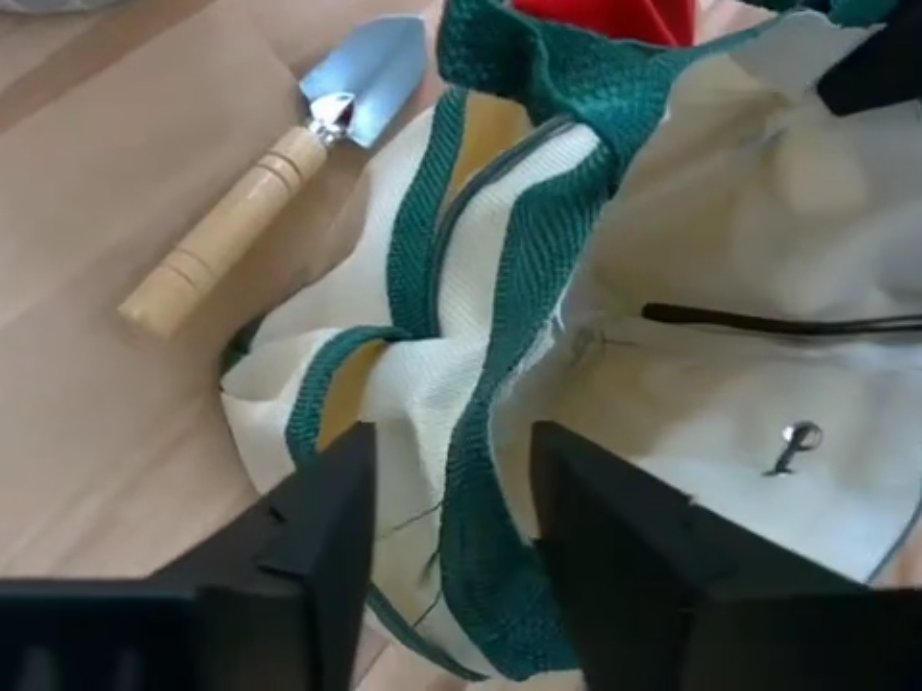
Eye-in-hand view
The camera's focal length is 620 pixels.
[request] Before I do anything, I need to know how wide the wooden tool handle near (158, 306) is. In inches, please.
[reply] 0.7 in
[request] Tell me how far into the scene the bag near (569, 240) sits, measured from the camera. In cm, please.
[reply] 10.7 cm
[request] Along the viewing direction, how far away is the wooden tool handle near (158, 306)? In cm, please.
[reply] 19.1 cm
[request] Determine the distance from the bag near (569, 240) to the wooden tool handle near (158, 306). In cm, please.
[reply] 13.3 cm
